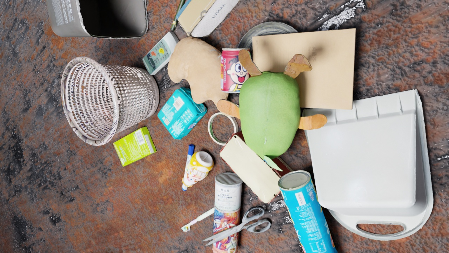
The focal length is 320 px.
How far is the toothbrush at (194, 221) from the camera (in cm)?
92.2
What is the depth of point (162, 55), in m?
0.866
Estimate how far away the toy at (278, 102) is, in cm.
65.2
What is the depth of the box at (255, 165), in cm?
75.0
